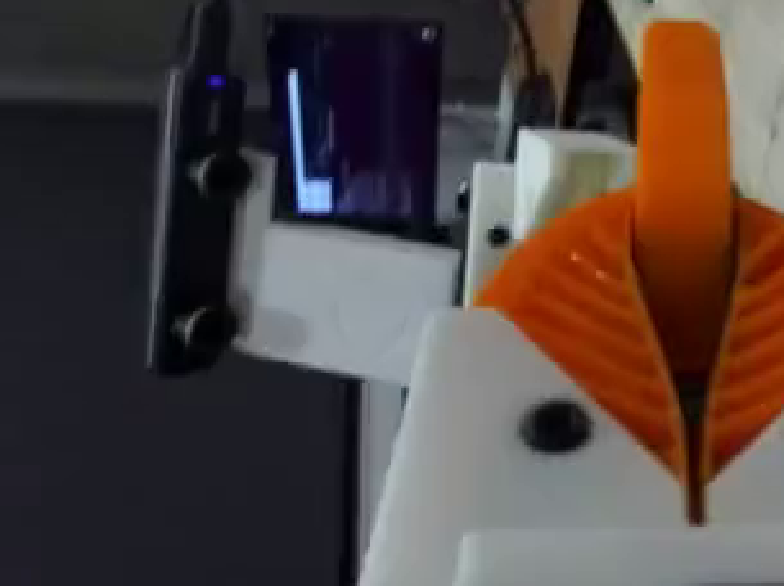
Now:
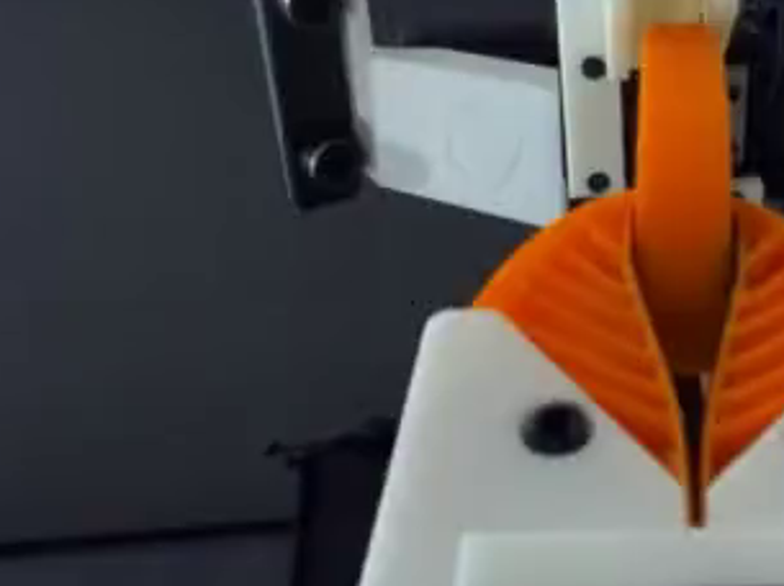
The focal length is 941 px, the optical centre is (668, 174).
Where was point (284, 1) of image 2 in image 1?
[197, 170]
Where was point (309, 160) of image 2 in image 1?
[184, 326]
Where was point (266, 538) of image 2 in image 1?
out of view
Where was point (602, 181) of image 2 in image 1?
hidden
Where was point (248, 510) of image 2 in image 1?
out of view
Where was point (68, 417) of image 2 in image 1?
out of view
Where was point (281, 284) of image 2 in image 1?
out of view
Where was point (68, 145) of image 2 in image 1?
out of view
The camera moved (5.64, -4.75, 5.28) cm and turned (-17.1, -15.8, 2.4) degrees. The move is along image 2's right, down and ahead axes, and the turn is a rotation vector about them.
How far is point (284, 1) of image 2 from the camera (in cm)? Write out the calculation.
Same point in image 1: (197, 170)
Lens distortion: small
With the camera's turn undone = (197, 170) rotated by (17.1, 15.8, -2.4) degrees = (472, -94)
Shift in x = 472 - 284 = 188 px
Pixels from centre = 472 - 668 = -196 px
Depth = (focal length * move right - pixels from centre * move ahead) / shift = (941 * 5.64 - (-196) * 5.28) / 188 = (5307.24 - (-1034.88)) / 188 = 6342.12 / 188 = 33.7 cm
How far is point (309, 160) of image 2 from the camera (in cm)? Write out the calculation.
Same point in image 1: (184, 326)
Lens distortion: small
With the camera's turn undone = (184, 326) rotated by (17.1, 15.8, -2.4) degrees = (481, 54)
Shift in x = 481 - 309 = 172 px
Pixels from centre = 481 - 668 = -187 px
Depth = (focal length * move right - pixels from centre * move ahead) / shift = (941 * 5.64 - (-187) * 5.28) / 172 = (5307.24 - (-987.36)) / 172 = 6294.6 / 172 = 36.6 cm
